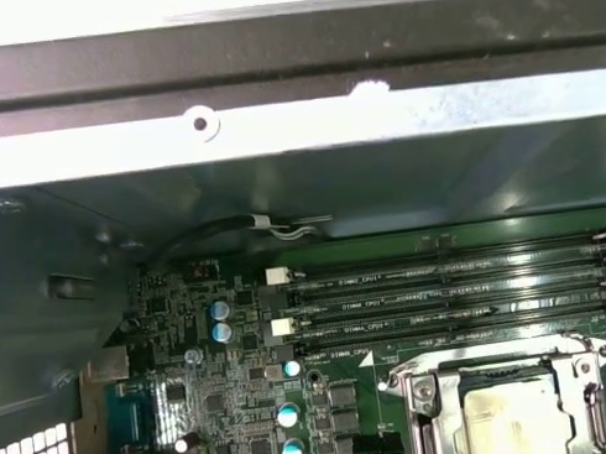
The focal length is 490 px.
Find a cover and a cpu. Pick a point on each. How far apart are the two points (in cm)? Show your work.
Cover: at (438, 424), depth ≈ 20.2 cm
Cpu: at (513, 438), depth ≈ 20.0 cm
Offset in the image plane ≈ 3.1 cm
Depth offset = 20.2 - 20.0 = 0.2 cm
Total distance = √(offset in the image plane² + depth offset²) = √(3.1² + 0.2²) = 3.1 cm
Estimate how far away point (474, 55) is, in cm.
6.6
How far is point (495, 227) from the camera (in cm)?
21.5
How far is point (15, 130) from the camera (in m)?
0.06
